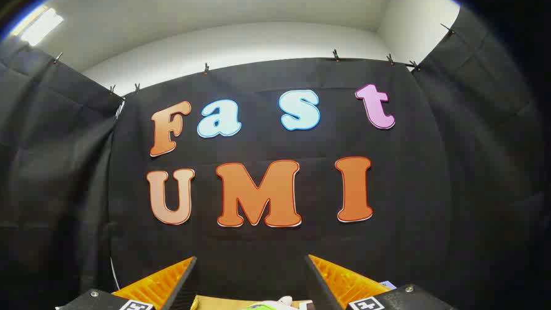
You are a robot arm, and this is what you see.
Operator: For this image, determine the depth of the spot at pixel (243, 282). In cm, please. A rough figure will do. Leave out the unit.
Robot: 70
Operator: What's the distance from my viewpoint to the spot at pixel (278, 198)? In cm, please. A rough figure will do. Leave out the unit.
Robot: 81
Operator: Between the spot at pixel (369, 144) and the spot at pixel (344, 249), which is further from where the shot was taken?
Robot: spot at pixel (369, 144)
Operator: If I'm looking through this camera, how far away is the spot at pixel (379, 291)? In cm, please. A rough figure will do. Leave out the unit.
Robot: 8
